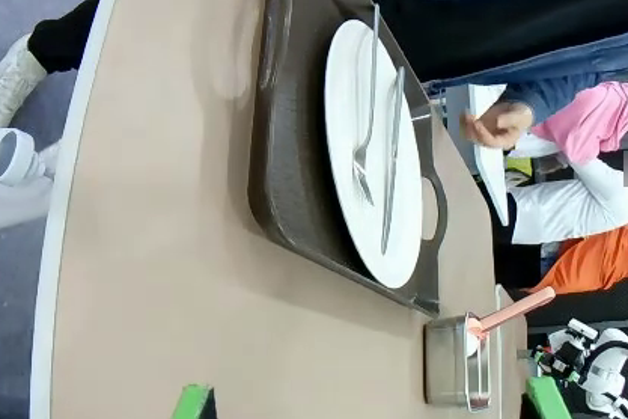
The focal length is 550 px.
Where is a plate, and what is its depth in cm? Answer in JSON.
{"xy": [351, 47], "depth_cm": 45.7}
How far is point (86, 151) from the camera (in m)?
0.214
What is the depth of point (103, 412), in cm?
20.7
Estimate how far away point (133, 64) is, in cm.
24.4
